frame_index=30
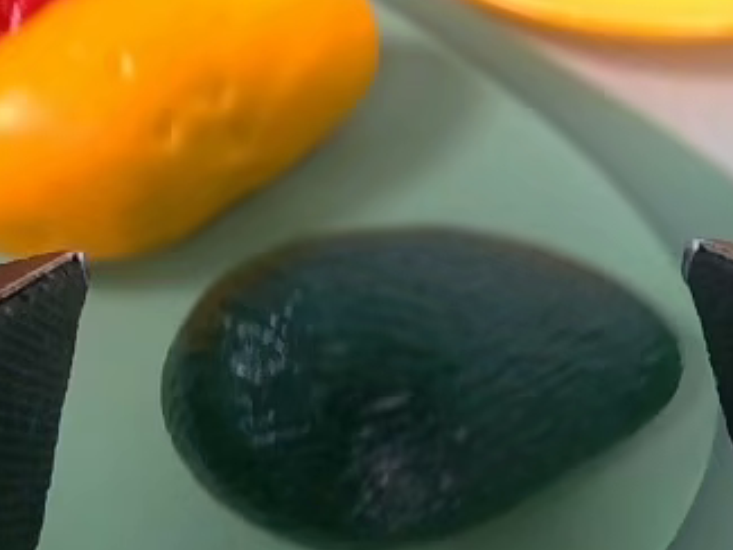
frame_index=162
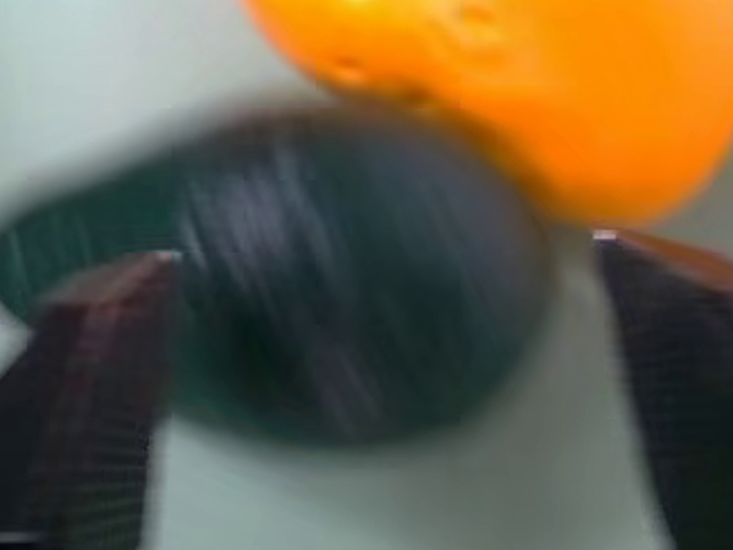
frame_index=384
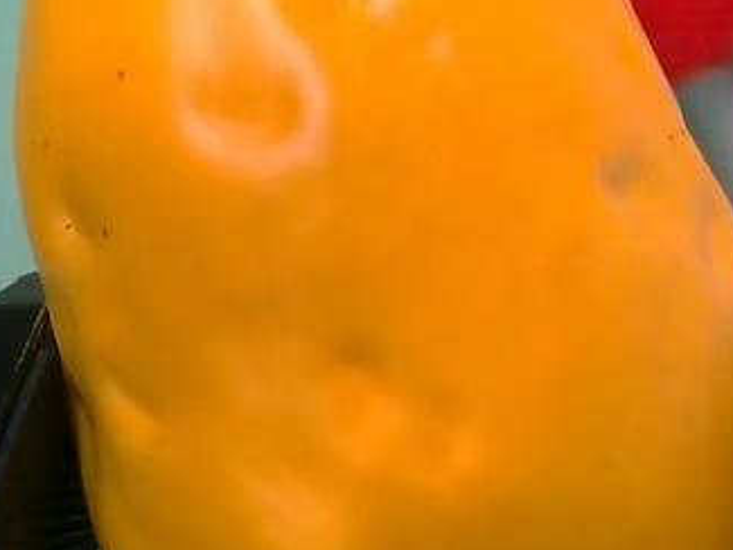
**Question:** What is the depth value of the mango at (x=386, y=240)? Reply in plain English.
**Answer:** 5.6 centimetres from the camera.

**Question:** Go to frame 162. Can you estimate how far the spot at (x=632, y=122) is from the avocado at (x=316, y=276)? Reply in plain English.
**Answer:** Approximately 6.1 centimetres.

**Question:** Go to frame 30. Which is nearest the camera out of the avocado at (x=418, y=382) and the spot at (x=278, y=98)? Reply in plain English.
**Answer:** The avocado at (x=418, y=382) is closer.

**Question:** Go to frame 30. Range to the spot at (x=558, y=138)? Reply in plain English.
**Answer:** Estimated at 22.2 centimetres.

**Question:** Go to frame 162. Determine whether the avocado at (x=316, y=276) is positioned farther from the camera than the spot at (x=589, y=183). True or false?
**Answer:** False.

